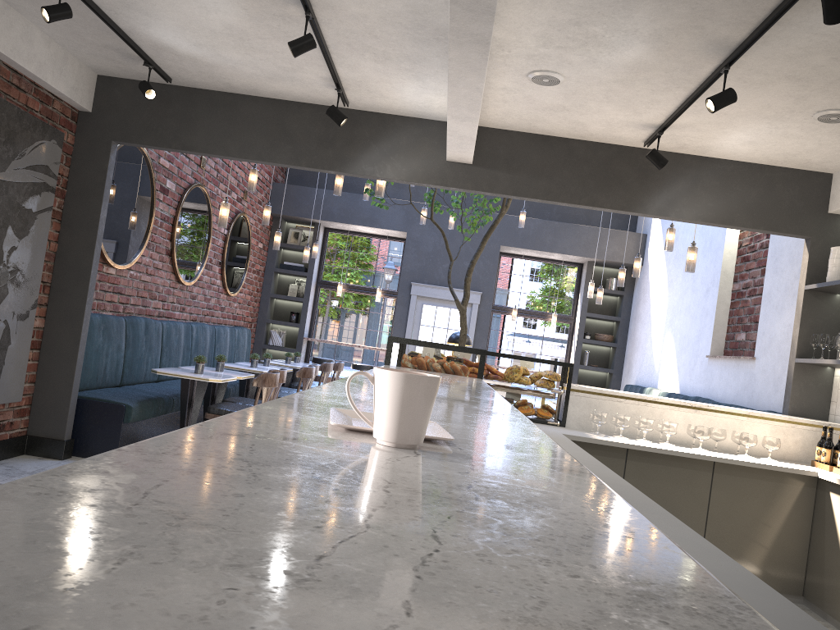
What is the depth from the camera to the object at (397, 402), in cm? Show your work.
Edge pixels: (329, 422), (441, 427)
Real size parallel to the image plane ≈ 16.2 cm
Apparent size = √((441 - 329)² + (427 - 422)²) = 112 px
Focal length ≈ 730 px
Distance from the camera = focal length × real size / apparent size = 730 × 16.2 / 112 = 105.6 cm
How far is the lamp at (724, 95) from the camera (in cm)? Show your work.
Edge pixels: (728, 69), (706, 107)
Real size parallel to the image plane ≈ 23.0 cm
Apparent size = √((728 - 706)² + (107 - 69)²) = 44 px
Distance from the camera = focal length × real size / apparent size = 730 × 23.0 / 44 = 381.6 cm
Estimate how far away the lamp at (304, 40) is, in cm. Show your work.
Edge pixels: (306, 13), (315, 48)
Real size parallel to the image plane ≈ 19.3 cm
Apparent size = √((315 - 306)² + (48 - 13)²) = 36 px
Distance from the camera = focal length × real size / apparent size = 730 × 19.3 / 36 = 391.4 cm
